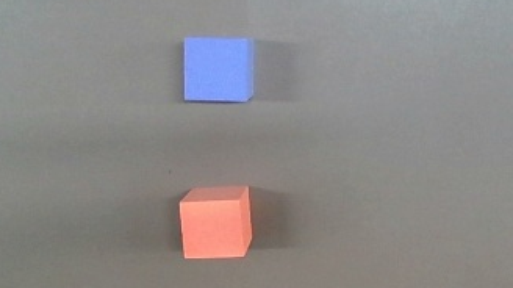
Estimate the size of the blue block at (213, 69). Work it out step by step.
True size ≈ 6.5 cm
Endpoints: (185, 69), (252, 69)
Size in pixels = 252 − 185 = 67 px
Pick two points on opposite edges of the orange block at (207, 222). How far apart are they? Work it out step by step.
True size ≈ 7.1 cm
Endpoints: (180, 222), (251, 222)
Size in pixels = 251 − 180 = 71 px
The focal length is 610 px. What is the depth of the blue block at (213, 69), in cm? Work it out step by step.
Depth = focal length × true size / size in pixels = 610 × 6.5 / 67 = 59.2 cm
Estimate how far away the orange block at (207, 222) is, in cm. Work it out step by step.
Depth = focal length × true size / size in pixels = 610 × 7.1 / 71 = 61.0 cm
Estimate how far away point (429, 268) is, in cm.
67.8
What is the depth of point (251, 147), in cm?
66.0
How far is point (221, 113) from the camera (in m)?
0.65
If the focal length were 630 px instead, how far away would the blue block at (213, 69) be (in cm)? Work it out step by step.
Depth = focal length × true size / size in pixels = 630 × 6.5 / 67 = 61.1 cm
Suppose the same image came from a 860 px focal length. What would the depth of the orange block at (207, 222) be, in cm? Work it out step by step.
Depth = focal length × true size / size in pixels = 860 × 7.1 / 71 = 86.0 cm
